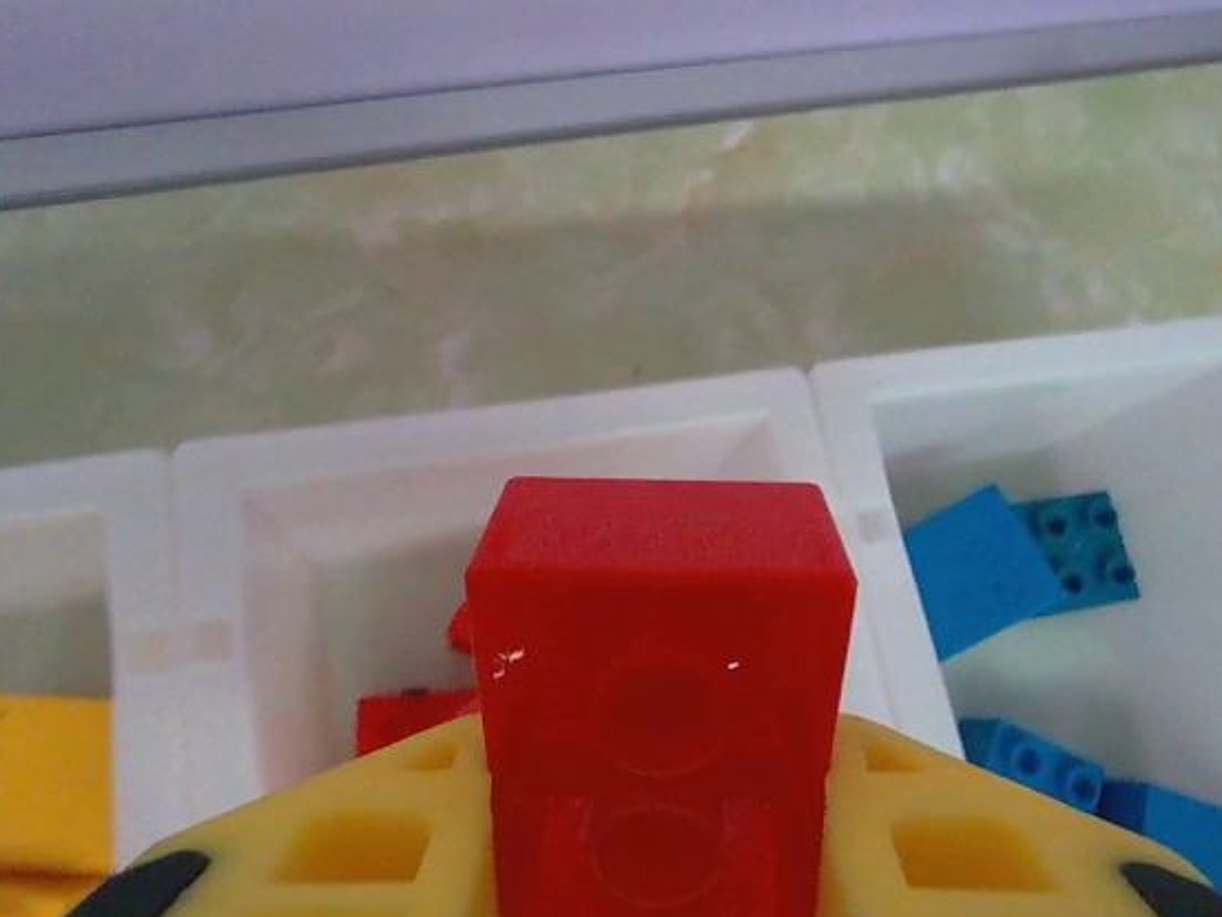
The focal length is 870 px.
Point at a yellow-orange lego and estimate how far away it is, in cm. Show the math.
Pixel: (29, 805)
Edges: (24, 872), (32, 697)
Span in the image = √((32 - 24)² + (872 - 697)²) = 175 px
Physical span ≈ 3.3 cm
Depth = focal length × physical span / span in the image = 870 × 3.3 / 175 = 16.4 cm
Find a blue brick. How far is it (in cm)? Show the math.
Pixel: (984, 574)
Edges: (945, 511), (1004, 628)
Span in the image = √((1004 - 945)² + (628 - 511)²) = 131 px
Physical span ≈ 3.1 cm
Depth = focal length × physical span / span in the image = 870 × 3.1 / 131 = 20.6 cm
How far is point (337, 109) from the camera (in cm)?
27.7
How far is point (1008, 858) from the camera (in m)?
0.066
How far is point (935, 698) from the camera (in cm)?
16.4
